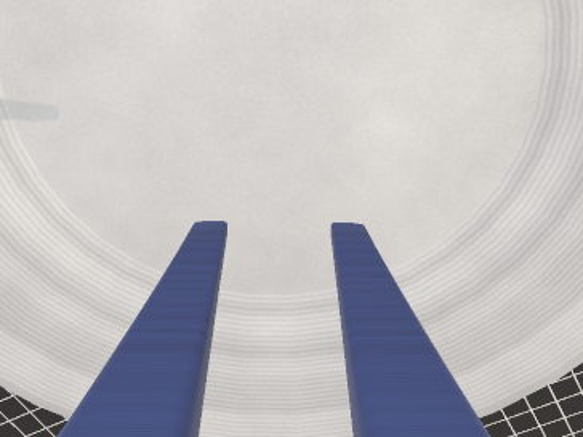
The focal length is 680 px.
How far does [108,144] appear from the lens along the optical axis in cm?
18.4

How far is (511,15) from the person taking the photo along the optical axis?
16.4 centimetres

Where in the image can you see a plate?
(282,56)

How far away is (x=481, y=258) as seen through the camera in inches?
7.86

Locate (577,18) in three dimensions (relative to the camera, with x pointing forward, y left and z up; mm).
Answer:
(162, -70, 49)

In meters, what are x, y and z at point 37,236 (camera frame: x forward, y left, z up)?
(0.196, 0.072, -0.005)

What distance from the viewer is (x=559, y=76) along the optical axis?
6.73 inches

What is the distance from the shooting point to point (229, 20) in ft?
0.541

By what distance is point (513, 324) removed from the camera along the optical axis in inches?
8.01

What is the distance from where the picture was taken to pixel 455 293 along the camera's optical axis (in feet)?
0.673

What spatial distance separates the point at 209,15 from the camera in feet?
0.539
